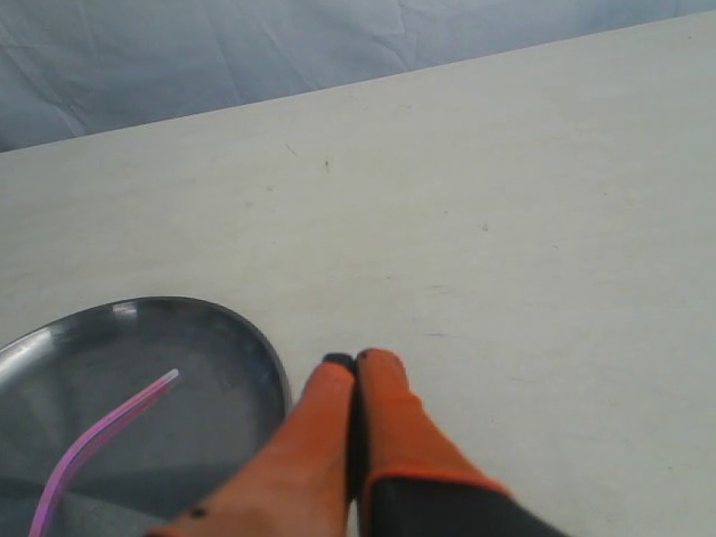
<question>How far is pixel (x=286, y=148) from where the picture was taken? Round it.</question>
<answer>The camera is 55 centimetres from pixel (x=286, y=148).</answer>
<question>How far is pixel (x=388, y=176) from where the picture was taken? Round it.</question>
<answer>The camera is 47 centimetres from pixel (x=388, y=176).</answer>
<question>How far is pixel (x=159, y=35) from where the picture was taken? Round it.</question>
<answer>The camera is 65 centimetres from pixel (x=159, y=35).</answer>
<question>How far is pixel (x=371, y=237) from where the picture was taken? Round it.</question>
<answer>The camera is 42 centimetres from pixel (x=371, y=237).</answer>
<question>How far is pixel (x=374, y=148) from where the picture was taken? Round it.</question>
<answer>The camera is 51 centimetres from pixel (x=374, y=148).</answer>
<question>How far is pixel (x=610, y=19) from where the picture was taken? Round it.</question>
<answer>The camera is 64 centimetres from pixel (x=610, y=19).</answer>
